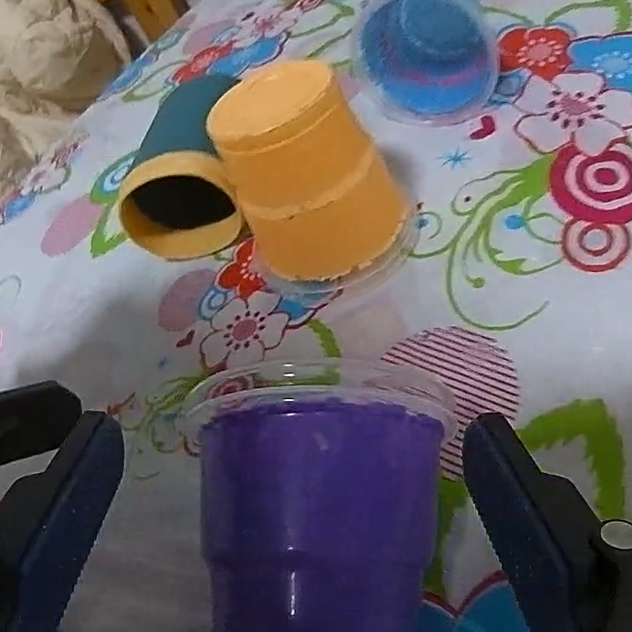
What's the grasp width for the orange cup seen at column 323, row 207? 5.8 cm.
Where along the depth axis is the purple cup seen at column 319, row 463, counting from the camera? 11.2 cm.
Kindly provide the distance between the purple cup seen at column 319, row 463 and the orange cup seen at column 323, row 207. 11.7 cm.
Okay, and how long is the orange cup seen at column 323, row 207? 9.1 cm.
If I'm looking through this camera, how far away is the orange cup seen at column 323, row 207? 21.0 cm.
